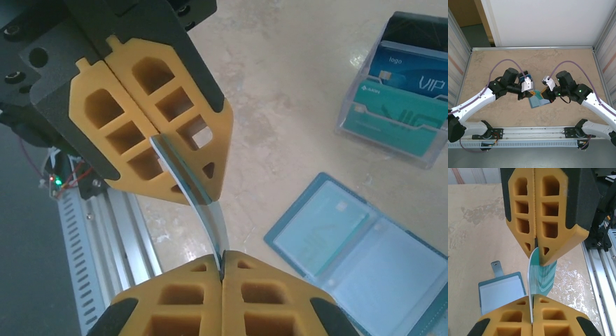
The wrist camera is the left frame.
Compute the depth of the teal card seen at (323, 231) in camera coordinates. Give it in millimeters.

~291 millimeters

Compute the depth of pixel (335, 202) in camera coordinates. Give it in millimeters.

~300 millimeters

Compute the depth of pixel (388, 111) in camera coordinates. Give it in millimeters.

~290 millimeters

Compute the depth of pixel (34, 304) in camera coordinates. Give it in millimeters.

~384 millimeters

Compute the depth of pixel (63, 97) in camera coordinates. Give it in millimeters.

~85 millimeters

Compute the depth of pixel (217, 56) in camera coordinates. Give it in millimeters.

~455 millimeters

